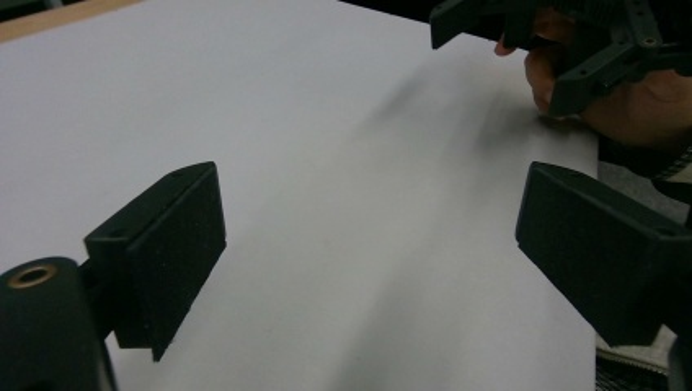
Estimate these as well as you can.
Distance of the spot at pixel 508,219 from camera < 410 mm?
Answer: yep
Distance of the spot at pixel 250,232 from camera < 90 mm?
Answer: nope
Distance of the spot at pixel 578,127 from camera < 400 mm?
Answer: yep
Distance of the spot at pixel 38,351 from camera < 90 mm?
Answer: yep
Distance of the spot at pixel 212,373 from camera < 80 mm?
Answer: nope
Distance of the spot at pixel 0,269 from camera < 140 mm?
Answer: nope
